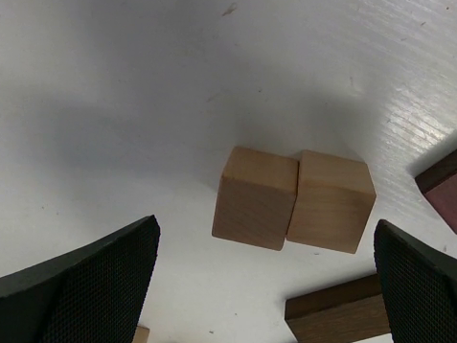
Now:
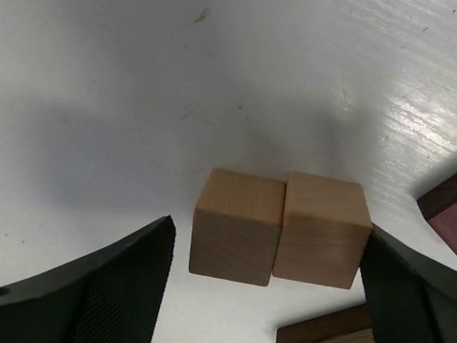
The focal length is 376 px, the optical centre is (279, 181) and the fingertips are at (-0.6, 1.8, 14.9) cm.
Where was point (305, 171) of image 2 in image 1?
[316, 150]
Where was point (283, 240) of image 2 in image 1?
[297, 206]
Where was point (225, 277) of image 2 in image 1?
[244, 241]
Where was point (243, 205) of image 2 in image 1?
[263, 175]
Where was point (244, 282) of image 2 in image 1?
[260, 246]
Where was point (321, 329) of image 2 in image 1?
[327, 298]
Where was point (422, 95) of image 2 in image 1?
[420, 82]
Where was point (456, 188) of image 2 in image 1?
[449, 165]
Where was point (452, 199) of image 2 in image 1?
[446, 175]
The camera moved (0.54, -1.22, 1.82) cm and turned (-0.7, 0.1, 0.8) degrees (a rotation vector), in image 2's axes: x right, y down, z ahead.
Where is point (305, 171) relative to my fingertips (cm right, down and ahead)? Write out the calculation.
Match in image 1: (316, 150)
Lens distortion: small
With the camera's turn undone = (316, 150) rotated by (0.7, -0.1, -0.8) degrees = (315, 145)
Shift in y = 145 - 171 = -26 px
Pixels from centre = 145 - 181 = -36 px
Depth = (focal length * move down - pixels from centre * move ahead) / shift = (376 * (-1.22) - (-36) * 1.82) / (-26) = (-458.72 - (-65.52)) / (-26) = -393.2 / (-26) = 15.1 cm
Right of the camera = (x - centre x) * depth / focal length = (305 - 279) * 15.1 / 376 = 1.0 cm
Down from the camera = (y - centre y) * depth / focal length = (171 - 181) * 15.1 / 376 = -0.4 cm
Offset = (right, down, depth) - fingertips = (1.0, -0.4, 15.1) - (-0.6, 1.8, 14.9) = (1.6, -2.2, 0.2) cm
Would the fingertips close on that exact spot? no
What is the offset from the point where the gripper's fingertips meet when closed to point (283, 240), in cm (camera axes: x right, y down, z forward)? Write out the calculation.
Match in image 1: (297, 206)
Lens distortion: small
With the camera's turn undone = (297, 206) rotated by (0.7, -0.1, -0.8) degrees = (297, 201)
Shift in y = 201 - 240 = -39 px
Pixels from centre = 201 - 181 = 20 px
Depth = (focal length * move down - pixels from centre * move ahead) / shift = (376 * (-1.22) - 20 * 1.82) / (-39) = (-458.72 - 36.4) / (-39) = -495.12 / (-39) = 12.7 cm
Right of the camera = (x - centre x) * depth / focal length = (283 - 279) * 12.7 / 376 = 0.1 cm
Down from the camera = (y - centre y) * depth / focal length = (240 - 181) * 12.7 / 376 = 2.0 cm
Offset = (right, down, depth) - fingertips = (0.1, 2.0, 12.7) - (-0.6, 1.8, 14.9) = (0.7, 0.2, -2.2) cm
Would the fingertips close on that exact spot? maybe
